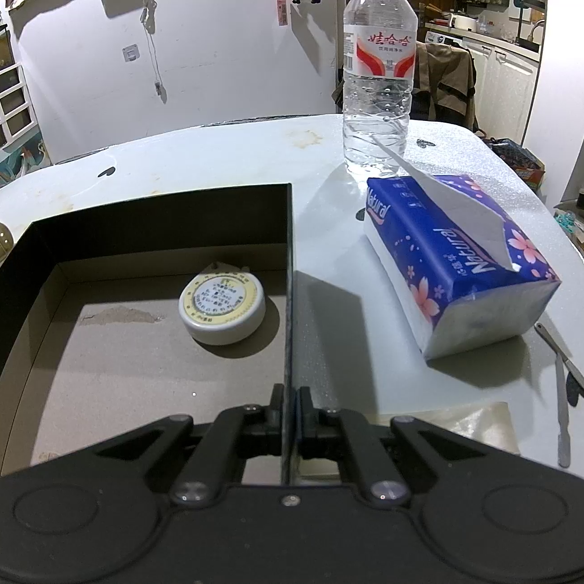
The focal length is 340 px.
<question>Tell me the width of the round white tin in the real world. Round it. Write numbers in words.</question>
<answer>two inches</answer>
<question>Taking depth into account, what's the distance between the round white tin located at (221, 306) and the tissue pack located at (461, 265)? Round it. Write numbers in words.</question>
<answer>five inches</answer>
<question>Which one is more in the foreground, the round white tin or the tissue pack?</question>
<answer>the tissue pack</answer>
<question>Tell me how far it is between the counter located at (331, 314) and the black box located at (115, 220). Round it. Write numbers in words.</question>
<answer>six inches</answer>
